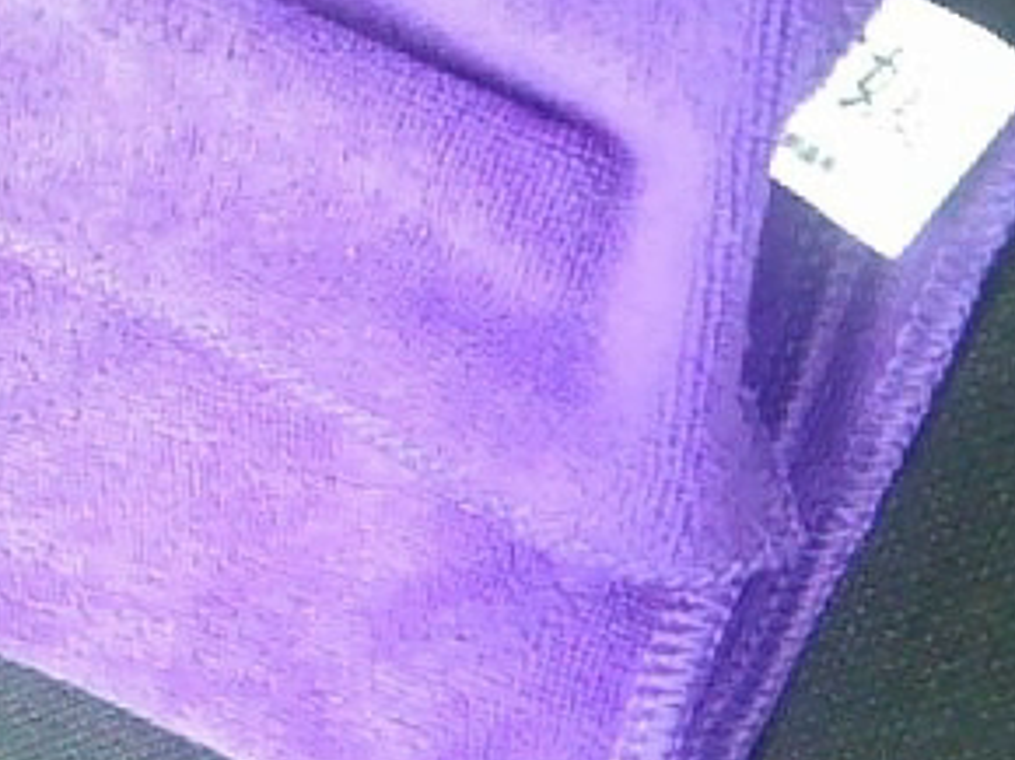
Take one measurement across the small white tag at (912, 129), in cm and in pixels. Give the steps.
True size ~ 1.8 cm
Edges: (833, 68), (966, 171)
Size in pixels = sqrt((966 - 833)**2 + (171 - 68)**2) = 168 px
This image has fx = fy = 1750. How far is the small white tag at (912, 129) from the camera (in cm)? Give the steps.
Distance from the camera = focal length * true size / size in pixels = 1750 * 1.8 / 168 = 18.8 cm
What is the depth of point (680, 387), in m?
0.189
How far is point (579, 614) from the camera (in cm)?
20.5
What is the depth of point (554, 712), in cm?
20.5
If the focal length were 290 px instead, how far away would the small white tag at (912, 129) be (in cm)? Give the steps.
Distance from the camera = focal length * true size / size in pixels = 290 * 1.8 / 168 = 3.1 cm
